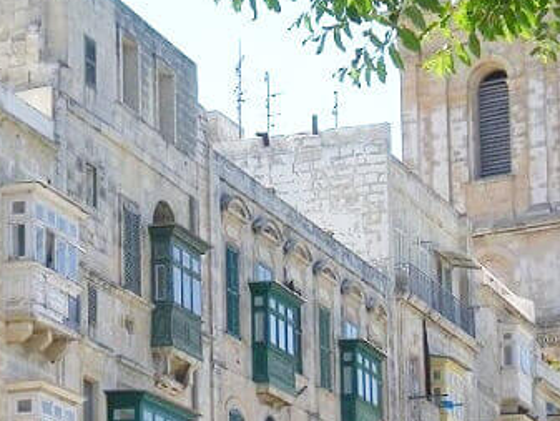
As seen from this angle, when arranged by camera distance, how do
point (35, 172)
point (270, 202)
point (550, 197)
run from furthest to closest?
point (550, 197), point (270, 202), point (35, 172)

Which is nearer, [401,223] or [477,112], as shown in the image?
[401,223]

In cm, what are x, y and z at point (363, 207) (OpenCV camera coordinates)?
(169, -7, 5059)

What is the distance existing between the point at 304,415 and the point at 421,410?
19.6 feet

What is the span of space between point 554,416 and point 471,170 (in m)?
14.3

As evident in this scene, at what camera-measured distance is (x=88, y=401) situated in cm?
3661

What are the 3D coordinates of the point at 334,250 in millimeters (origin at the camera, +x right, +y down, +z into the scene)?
(1036, 753, 46986)

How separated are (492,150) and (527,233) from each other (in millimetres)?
3303

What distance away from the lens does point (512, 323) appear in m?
57.4

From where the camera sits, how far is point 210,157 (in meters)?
41.8

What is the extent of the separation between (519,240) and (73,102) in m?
35.9

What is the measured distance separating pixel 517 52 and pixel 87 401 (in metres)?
39.0

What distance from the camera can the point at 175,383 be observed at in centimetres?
3922

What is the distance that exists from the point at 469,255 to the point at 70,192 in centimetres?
2059

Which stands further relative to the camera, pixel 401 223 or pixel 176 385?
pixel 401 223

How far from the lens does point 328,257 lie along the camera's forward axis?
46605mm

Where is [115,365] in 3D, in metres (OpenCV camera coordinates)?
(-2.48, 2.33, 37.45)

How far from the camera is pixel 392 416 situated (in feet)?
161

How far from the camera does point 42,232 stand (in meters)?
34.8

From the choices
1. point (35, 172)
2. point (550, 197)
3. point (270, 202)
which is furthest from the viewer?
point (550, 197)

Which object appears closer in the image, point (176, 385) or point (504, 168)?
point (176, 385)

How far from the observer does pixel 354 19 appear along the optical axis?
19167 mm

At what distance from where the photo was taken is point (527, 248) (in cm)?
7133
